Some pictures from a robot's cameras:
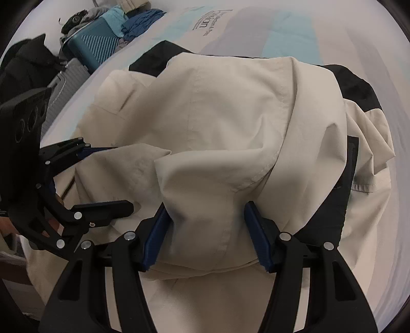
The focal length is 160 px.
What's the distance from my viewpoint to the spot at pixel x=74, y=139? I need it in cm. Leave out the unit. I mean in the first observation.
16.0
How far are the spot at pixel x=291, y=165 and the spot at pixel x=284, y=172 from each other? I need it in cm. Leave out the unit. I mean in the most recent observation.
0.6
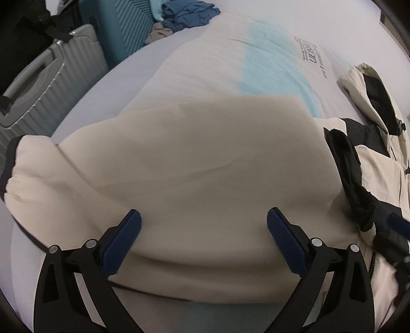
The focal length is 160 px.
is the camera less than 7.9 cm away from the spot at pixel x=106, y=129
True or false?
false
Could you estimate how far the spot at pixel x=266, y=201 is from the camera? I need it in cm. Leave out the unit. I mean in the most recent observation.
10.9
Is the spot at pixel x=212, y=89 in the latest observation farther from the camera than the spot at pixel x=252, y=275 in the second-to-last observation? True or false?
true
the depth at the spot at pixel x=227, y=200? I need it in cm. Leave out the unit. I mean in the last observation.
11.2
